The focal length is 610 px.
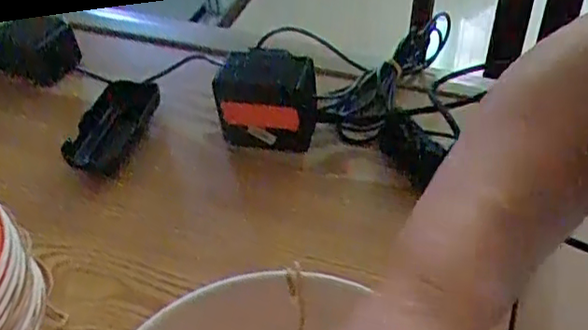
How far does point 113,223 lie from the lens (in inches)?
19.60

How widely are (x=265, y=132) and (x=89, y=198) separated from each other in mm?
159

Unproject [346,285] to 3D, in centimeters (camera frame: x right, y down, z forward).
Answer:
(2.4, 5.4, 27.5)

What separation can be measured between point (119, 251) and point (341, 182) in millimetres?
185

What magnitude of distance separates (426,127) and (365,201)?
80mm

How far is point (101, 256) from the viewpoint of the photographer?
1.545ft

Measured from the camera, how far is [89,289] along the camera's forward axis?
449 mm

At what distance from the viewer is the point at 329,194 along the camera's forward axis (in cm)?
51.0

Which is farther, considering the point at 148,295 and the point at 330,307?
the point at 148,295

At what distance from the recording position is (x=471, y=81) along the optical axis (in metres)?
0.583

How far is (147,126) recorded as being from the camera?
0.578 meters

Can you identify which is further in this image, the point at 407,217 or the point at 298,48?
the point at 298,48

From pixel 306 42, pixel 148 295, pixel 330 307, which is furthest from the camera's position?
pixel 306 42

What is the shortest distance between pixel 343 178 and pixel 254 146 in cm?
8.8

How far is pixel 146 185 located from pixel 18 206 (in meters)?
0.104

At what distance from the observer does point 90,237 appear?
1.590 ft

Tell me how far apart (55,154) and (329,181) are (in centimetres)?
23.8

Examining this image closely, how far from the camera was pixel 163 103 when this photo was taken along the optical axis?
1.920 ft

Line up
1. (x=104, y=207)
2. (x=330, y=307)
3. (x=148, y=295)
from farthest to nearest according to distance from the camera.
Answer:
(x=104, y=207) → (x=148, y=295) → (x=330, y=307)

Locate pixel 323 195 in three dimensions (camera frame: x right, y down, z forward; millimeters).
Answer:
(24, 25, 511)

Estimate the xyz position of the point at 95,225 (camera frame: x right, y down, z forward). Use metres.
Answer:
(-0.160, 0.049, 0.495)

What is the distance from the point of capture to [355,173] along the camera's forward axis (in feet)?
1.666

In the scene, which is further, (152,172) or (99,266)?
(152,172)
